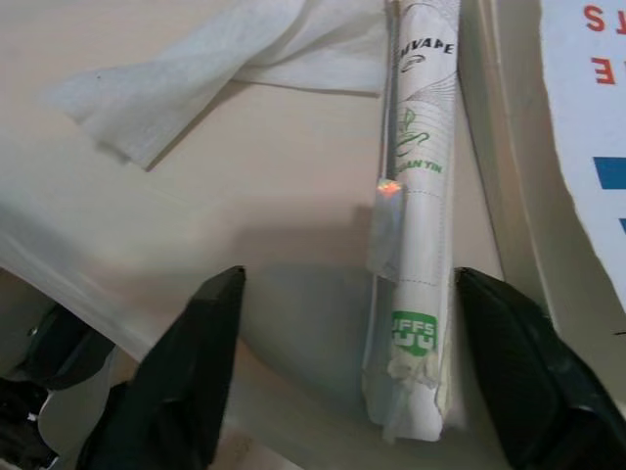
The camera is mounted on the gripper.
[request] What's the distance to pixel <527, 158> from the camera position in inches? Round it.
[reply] 4 inches
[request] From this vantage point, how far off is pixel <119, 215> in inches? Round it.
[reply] 5 inches
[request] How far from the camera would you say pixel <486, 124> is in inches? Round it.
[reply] 5 inches
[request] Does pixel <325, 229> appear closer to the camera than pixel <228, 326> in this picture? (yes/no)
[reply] no
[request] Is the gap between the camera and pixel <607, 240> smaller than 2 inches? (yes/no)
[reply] no
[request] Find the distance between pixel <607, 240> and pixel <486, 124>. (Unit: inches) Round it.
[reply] 2 inches
